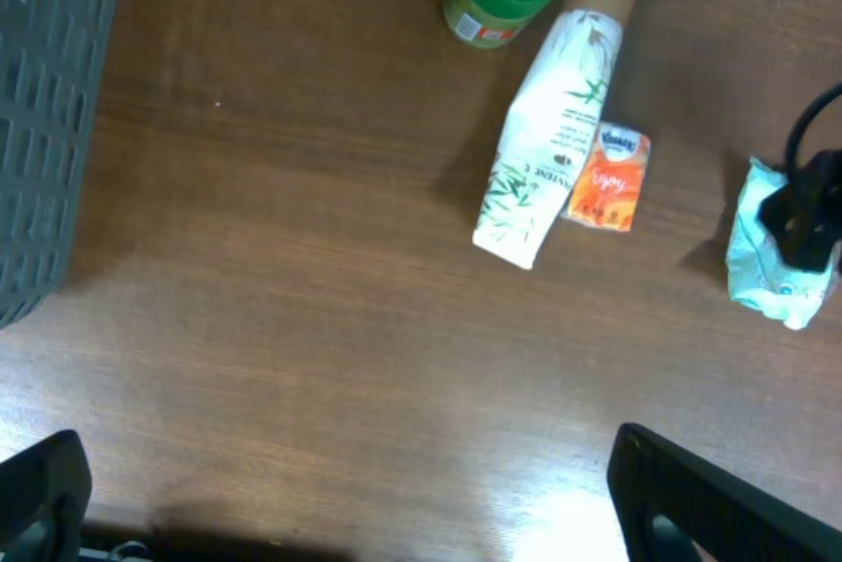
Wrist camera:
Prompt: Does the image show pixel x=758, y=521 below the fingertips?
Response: yes

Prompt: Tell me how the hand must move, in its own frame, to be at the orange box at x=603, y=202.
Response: 7.4 inches right, then 2.3 inches down, then 12.3 inches forward

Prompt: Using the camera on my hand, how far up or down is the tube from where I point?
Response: 0.6 inches up

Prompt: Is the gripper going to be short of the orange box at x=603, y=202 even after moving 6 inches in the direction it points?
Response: yes

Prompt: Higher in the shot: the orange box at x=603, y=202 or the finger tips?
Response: the orange box at x=603, y=202

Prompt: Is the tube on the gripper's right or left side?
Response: right

